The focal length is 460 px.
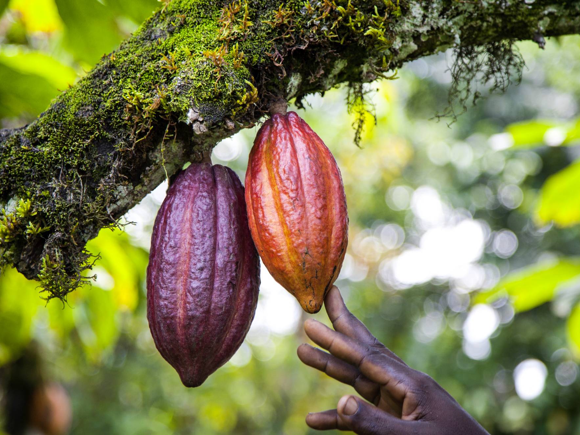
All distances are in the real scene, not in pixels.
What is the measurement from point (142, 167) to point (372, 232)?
10.4 meters

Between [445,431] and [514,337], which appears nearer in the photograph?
[445,431]

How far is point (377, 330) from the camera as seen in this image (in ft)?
32.9

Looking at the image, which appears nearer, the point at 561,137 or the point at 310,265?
the point at 310,265

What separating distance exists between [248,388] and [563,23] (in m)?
8.11

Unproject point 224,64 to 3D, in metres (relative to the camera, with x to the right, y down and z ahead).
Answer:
(-0.16, -0.37, 1.14)

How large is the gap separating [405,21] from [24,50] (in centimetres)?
200

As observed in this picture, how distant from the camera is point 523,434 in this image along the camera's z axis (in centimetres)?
783

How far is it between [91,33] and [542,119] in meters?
7.72

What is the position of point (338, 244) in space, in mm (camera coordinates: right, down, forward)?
(115, 64, 1099)

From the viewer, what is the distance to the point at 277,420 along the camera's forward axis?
27.8 feet

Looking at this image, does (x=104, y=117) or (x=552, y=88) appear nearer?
(x=104, y=117)

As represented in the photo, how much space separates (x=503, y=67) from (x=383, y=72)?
0.50m

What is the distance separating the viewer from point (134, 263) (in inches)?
102

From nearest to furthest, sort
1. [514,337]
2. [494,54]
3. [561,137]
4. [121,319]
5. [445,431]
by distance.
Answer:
[445,431] → [494,54] → [561,137] → [121,319] → [514,337]

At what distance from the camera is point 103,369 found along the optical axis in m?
8.02

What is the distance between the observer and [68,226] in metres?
1.15

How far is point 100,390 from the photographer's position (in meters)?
7.99

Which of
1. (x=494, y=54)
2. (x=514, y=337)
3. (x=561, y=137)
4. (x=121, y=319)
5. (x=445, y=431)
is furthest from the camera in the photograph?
(x=514, y=337)

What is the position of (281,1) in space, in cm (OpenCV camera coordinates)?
(-2, -55, 119)

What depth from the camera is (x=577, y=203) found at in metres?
3.12

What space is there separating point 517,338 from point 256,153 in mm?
8478

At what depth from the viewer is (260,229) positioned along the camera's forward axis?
111 centimetres
